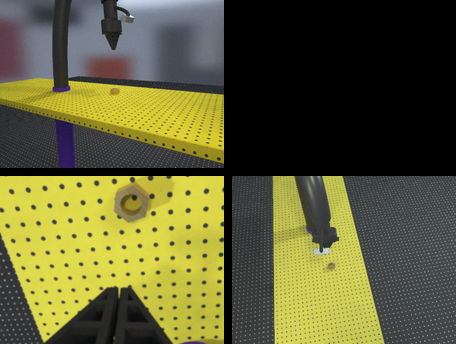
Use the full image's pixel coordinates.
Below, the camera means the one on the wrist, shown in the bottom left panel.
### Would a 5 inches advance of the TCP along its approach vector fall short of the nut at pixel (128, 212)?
Yep.

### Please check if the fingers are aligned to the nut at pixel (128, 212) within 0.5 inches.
Nope.

